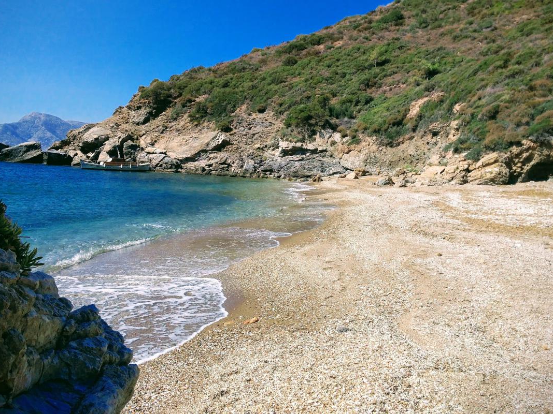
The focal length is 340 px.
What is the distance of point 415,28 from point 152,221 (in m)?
58.3

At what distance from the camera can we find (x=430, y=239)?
38.6 feet

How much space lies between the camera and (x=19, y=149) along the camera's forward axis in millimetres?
59707

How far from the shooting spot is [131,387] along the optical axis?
377cm

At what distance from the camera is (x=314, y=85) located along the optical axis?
1954 inches

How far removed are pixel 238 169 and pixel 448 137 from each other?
25.4 m

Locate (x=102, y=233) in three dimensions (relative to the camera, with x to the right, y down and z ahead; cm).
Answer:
(-764, 115, 1477)

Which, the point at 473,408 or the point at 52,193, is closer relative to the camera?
the point at 473,408

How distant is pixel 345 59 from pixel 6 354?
58620mm

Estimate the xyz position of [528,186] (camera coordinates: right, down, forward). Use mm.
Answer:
(14194, -1185, 19198)

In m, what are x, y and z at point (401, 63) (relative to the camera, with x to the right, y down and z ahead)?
(17.27, -19.85, 46.96)

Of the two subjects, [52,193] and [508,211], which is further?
[52,193]

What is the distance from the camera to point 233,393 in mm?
4607

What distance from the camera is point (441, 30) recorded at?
52.3m

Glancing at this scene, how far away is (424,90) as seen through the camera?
35.9m

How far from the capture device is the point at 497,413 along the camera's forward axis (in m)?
4.11

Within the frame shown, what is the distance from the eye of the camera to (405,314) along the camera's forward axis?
673 centimetres

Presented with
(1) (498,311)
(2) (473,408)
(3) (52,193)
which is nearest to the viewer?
(2) (473,408)

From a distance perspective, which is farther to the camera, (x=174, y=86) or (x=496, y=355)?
(x=174, y=86)

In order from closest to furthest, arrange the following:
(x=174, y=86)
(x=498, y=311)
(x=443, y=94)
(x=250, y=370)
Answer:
(x=250, y=370) → (x=498, y=311) → (x=443, y=94) → (x=174, y=86)

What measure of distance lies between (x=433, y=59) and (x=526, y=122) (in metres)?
27.2

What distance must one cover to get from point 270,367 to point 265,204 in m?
18.2

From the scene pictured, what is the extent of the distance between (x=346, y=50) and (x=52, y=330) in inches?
2394
